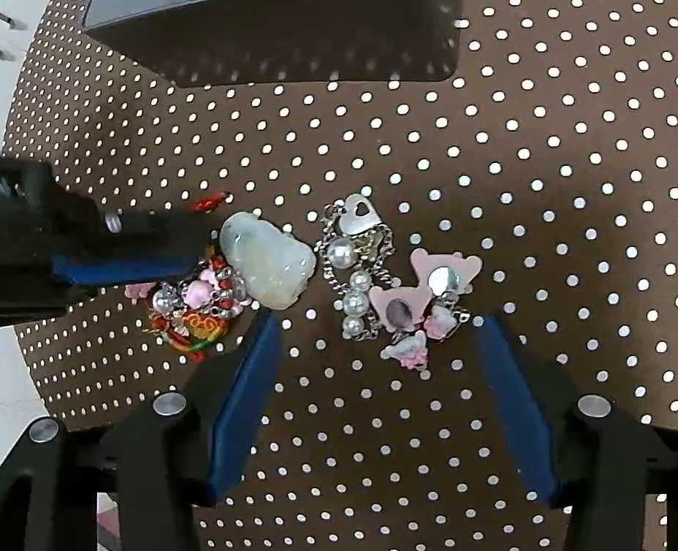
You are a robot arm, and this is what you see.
Given the smooth carved pendant at (269,267) and point (80,174), return the one closer to the camera.
smooth carved pendant at (269,267)
How far away from the viewer does point (459,101) sit, in cm? Digits only.
14.8
For this image, determine the depth of point (364,178). Use cm. Digits only.
16.2
Can you measure point (584,25) to the smooth carved pendant at (269,267), in cm? Digits only.
15.1
From where this photo was taken, how far away is point (166,424), in cm? Digits only.
7.7
How long would a straight line from point (459,101) to point (364,178) be, in cm? Digits only.
4.5
How far does point (676,203) lie from the point of view of this shot, in cm? Digits only.
11.8
Tell me which of point (121,324) and point (584,25) is more distant from the lens.
point (121,324)
